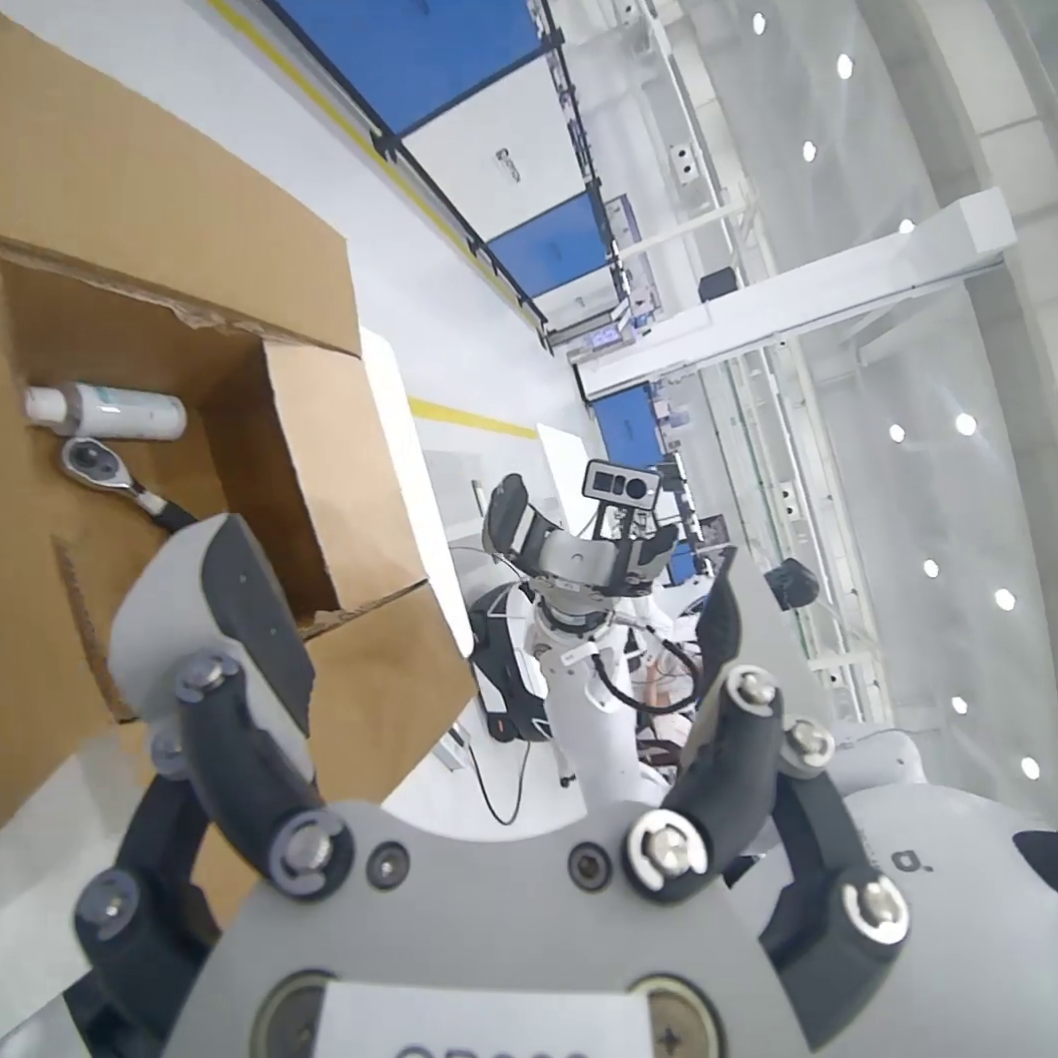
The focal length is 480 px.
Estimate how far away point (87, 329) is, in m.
0.285
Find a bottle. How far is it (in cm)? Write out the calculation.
Position in the image: (75, 409)
Endpoints: (104, 438), (107, 387)
Span in the image = √((107 − 104)² + (438 − 387)²) = 51 px
Physical span ≈ 3.8 cm
Distance = focal length × physical span / span in the image = 480 × 3.8 / 51 = 35.8 cm
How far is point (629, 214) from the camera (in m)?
5.279
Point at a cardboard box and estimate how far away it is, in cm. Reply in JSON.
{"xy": [124, 251], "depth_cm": 26.2}
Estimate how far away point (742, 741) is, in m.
0.073
